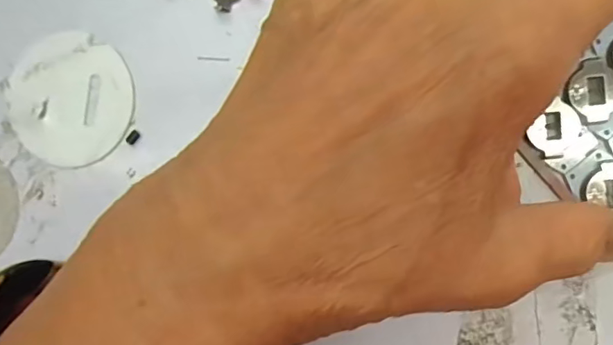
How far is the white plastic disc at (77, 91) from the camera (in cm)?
19.5
